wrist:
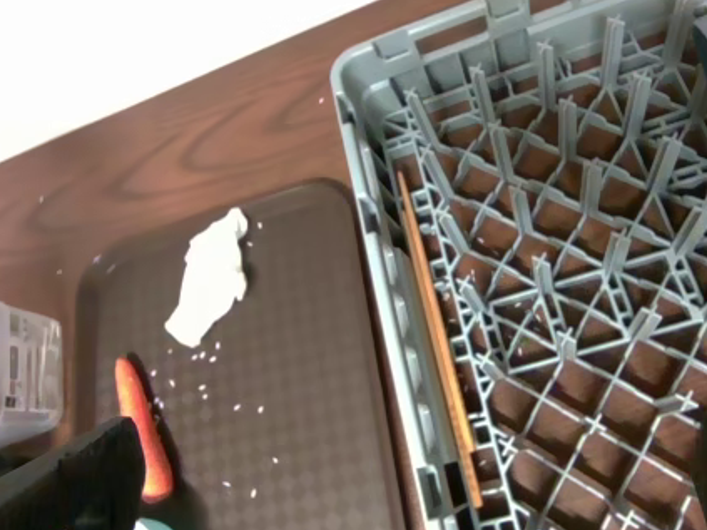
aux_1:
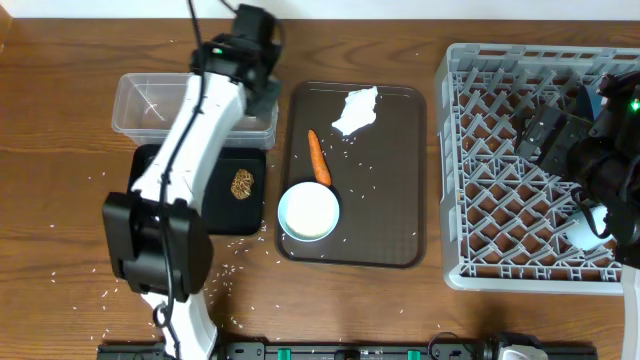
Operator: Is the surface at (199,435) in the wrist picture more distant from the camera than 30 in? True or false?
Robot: False
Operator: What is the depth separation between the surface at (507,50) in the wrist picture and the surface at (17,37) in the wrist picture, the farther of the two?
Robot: Around 3.8 in, I think.
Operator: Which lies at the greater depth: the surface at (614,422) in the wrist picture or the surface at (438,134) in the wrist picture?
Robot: The surface at (438,134) in the wrist picture, I'd say.
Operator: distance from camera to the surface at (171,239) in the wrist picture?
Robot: Depth: 22.6 in.
